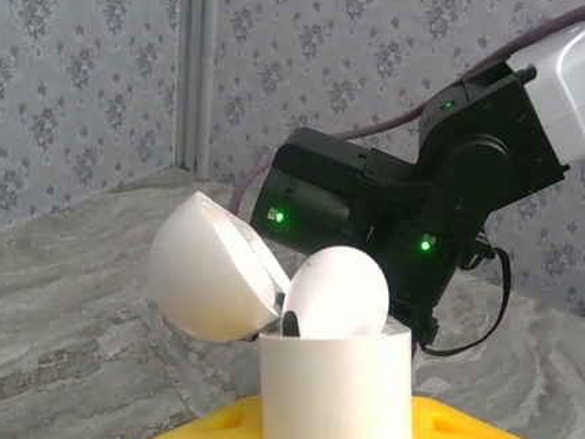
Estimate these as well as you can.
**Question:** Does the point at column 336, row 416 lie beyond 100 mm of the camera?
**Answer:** No.

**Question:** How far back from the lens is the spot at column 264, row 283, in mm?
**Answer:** 72 mm.

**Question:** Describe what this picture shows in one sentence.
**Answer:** A black robot arm with green lights is next to white rounded objects, one cylindrical and held in front of the camera, over a grey marbled surface with floral wallpaper behind.

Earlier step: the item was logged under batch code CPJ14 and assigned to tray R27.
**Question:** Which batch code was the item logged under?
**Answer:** CPJ14

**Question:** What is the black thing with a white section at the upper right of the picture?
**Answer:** A robot arm

